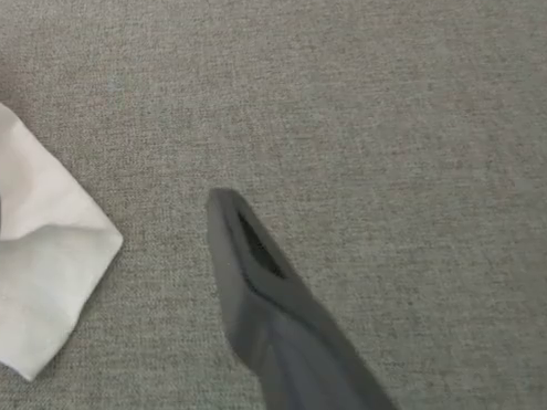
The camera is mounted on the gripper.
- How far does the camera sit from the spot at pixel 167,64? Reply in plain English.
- Judging by eye, the spot at pixel 167,64 is 22.5 centimetres from the camera.
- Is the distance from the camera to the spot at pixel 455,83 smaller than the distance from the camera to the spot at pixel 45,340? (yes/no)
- No
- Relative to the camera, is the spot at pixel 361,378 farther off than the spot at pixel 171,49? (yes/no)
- No
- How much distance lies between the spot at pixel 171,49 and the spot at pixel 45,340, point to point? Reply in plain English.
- distance from the spot at pixel 171,49 to the spot at pixel 45,340 is roughly 13.2 centimetres
